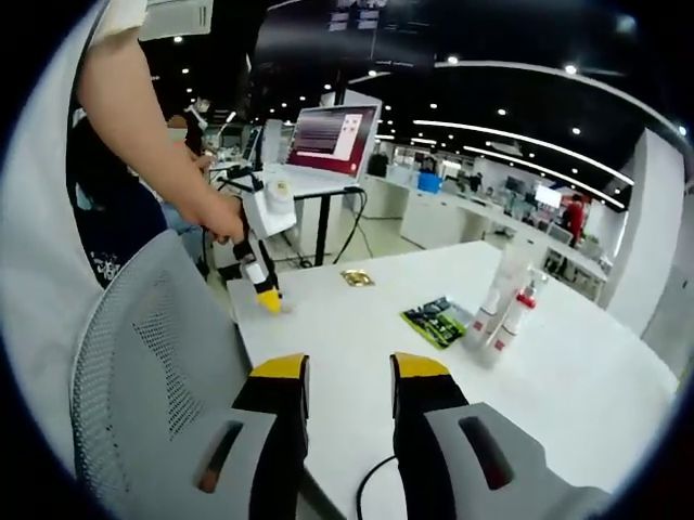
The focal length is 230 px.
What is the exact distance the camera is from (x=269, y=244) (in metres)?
2.23

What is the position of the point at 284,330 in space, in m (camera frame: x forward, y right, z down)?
(0.332, -0.100, 0.116)

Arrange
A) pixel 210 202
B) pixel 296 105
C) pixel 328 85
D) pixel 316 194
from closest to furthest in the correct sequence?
pixel 210 202 < pixel 316 194 < pixel 328 85 < pixel 296 105

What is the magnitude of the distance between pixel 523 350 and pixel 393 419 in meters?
0.32

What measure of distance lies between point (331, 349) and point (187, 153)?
336 millimetres

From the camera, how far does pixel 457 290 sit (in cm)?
52.9

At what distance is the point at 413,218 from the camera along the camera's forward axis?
297.8 centimetres

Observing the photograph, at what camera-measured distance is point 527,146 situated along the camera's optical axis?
3784 millimetres

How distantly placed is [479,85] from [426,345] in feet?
12.83

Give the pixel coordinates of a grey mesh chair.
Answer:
(152, 358)

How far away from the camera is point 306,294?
1.420 ft

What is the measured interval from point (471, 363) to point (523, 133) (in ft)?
17.18

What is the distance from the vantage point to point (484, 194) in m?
4.57

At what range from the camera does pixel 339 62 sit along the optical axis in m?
0.47

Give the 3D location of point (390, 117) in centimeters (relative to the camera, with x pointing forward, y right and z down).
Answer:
(449.4, 94.9, -316.6)

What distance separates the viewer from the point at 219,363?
0.704 ft

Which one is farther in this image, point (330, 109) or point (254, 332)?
point (330, 109)

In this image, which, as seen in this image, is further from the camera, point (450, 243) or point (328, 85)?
point (328, 85)
